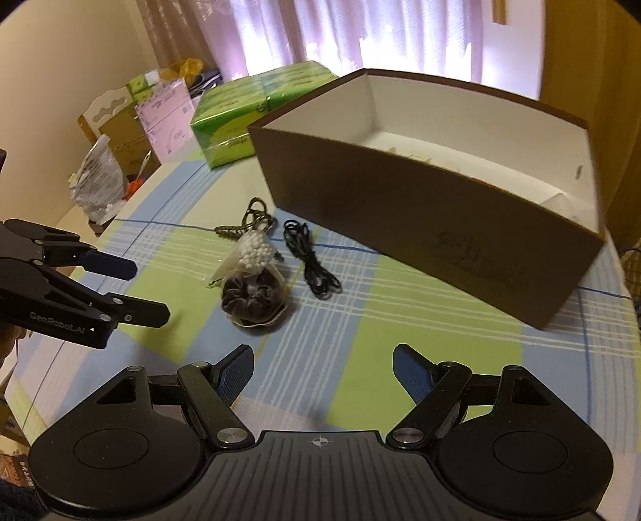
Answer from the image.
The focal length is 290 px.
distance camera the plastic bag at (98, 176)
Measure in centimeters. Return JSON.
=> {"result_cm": 90.1}
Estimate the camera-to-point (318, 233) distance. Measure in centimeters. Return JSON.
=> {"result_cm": 32.9}
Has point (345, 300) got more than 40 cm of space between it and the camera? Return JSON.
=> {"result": false}
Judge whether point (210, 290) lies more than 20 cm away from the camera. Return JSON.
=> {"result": true}
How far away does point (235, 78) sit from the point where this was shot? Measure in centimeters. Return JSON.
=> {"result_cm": 135.3}
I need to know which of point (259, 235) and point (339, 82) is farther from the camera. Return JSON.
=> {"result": "point (339, 82)"}
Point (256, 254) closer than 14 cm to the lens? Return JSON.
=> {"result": false}
